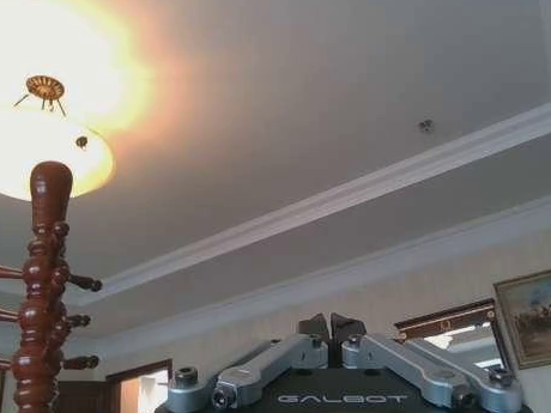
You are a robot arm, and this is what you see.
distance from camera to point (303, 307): 13.4 feet
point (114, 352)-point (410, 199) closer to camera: point (410, 199)
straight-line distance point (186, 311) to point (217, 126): 8.9 feet
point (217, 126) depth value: 7.9 feet
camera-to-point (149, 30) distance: 6.1 feet
